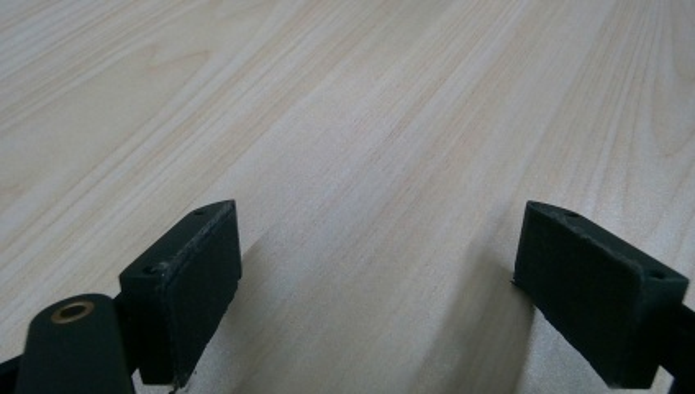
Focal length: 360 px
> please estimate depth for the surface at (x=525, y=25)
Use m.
0.157
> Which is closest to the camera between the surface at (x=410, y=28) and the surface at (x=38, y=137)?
surface at (x=38, y=137)
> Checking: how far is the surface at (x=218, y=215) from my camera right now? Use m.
0.078
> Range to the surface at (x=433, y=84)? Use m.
0.140
